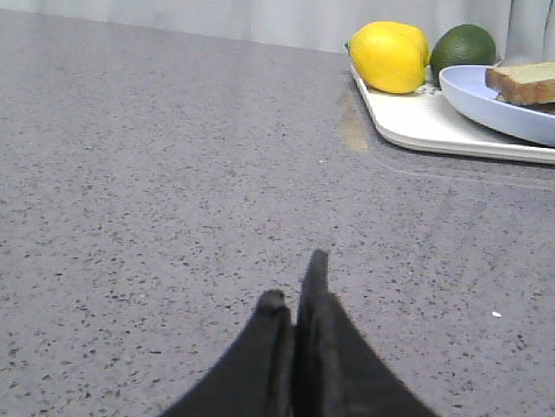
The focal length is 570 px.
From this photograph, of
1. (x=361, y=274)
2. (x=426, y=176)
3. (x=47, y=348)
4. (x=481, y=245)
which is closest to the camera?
(x=47, y=348)

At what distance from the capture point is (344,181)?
379 mm

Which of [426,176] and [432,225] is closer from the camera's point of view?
[432,225]

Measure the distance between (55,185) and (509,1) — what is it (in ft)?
2.049

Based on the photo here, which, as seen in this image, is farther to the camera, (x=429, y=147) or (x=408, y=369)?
(x=429, y=147)

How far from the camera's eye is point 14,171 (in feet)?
1.114

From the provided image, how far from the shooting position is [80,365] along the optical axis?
207 millimetres

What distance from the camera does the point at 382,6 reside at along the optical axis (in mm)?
739

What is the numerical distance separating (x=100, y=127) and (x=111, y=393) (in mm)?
260

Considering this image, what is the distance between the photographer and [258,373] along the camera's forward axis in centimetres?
7.9

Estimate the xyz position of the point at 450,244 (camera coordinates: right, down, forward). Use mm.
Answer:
(97, 20, 316)

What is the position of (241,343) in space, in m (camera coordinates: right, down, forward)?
(-0.006, 0.021, 0.089)

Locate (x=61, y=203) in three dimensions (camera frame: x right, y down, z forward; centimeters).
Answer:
(-11.5, -0.3, 31.1)

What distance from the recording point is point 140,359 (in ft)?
0.697

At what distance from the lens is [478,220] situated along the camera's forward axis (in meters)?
0.347

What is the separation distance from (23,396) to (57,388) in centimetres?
1.0

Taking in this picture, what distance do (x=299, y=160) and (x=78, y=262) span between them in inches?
7.29

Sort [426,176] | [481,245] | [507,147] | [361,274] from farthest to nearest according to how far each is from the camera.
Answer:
[507,147], [426,176], [481,245], [361,274]

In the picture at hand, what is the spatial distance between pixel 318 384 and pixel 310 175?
30.2 centimetres

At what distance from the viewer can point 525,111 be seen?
431mm

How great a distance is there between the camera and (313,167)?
0.393 m

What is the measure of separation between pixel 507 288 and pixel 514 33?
0.574m

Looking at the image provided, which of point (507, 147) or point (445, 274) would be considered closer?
point (445, 274)
